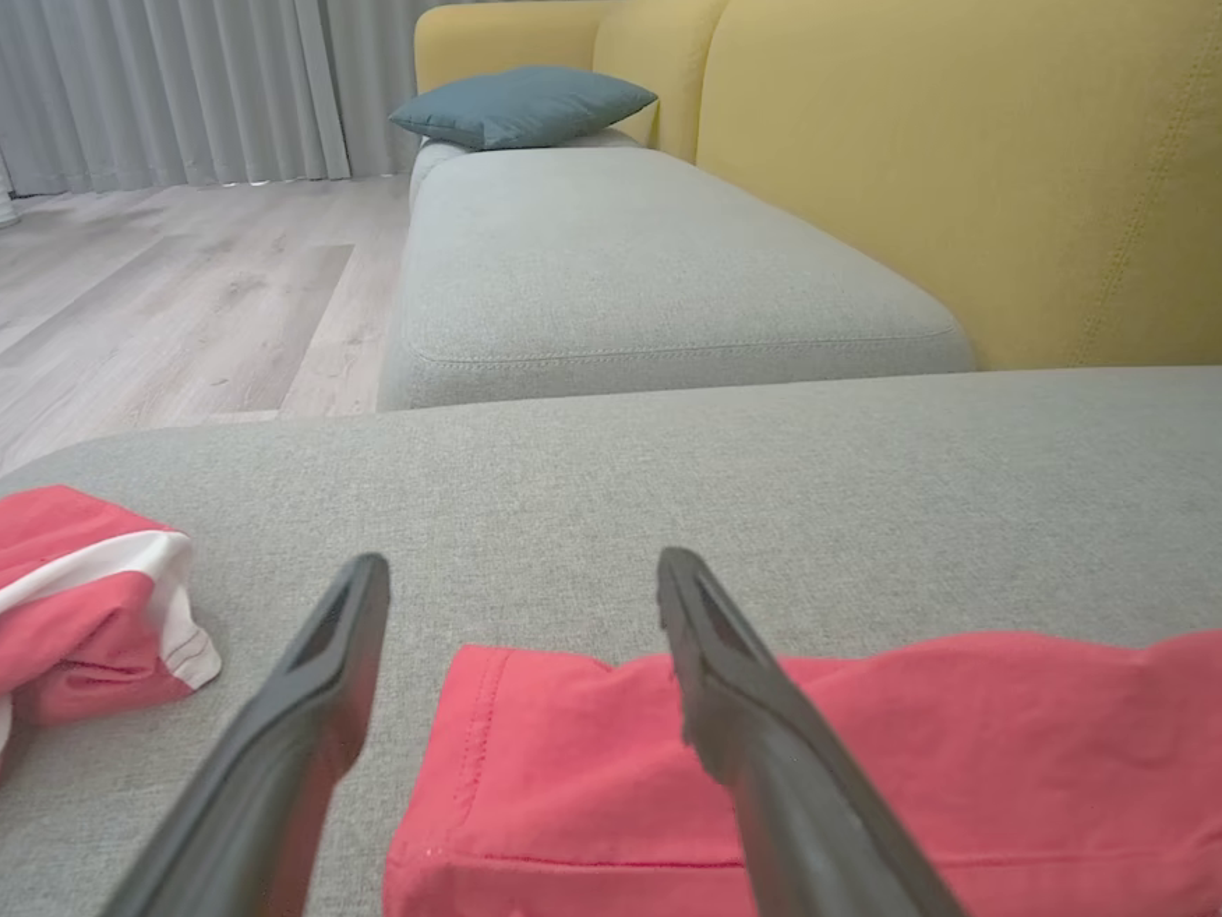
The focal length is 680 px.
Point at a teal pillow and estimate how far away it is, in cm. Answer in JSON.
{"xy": [529, 108], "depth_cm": 150.8}
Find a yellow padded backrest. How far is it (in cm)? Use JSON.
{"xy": [1112, 152], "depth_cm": 52.4}
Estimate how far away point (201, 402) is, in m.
1.304
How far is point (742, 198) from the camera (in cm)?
99.2
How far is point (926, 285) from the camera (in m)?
0.742
